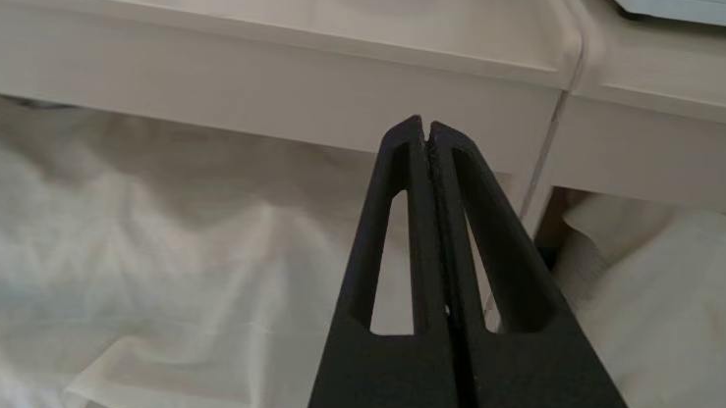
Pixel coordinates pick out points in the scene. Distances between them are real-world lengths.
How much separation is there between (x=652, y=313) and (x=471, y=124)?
0.386 metres

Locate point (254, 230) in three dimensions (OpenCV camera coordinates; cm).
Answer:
(-12.4, 2.9, 75.1)

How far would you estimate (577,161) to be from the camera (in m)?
0.538

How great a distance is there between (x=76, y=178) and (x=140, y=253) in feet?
0.396

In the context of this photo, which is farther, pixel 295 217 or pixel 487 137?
pixel 295 217

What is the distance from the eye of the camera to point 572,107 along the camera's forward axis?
504mm

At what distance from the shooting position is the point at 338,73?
19.79 inches

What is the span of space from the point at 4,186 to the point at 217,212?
269 millimetres

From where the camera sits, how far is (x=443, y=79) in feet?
1.633

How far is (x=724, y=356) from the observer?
0.771 meters

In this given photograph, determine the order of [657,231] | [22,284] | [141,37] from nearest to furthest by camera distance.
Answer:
[141,37] → [657,231] → [22,284]

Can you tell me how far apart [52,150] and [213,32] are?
419 mm

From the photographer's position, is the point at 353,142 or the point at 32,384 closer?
the point at 353,142

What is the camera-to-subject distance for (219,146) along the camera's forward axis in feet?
2.590

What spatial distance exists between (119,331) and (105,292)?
5.5 cm

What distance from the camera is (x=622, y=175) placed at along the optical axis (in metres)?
0.540

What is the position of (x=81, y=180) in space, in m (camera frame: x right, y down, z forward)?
(-0.335, -0.029, 0.771)

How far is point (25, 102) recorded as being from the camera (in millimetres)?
846

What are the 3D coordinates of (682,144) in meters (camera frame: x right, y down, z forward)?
(0.257, -0.048, 0.512)

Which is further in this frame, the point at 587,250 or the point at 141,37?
the point at 587,250

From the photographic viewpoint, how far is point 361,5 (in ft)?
1.773

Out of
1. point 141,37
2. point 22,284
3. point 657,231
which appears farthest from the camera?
point 22,284

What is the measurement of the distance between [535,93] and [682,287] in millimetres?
373
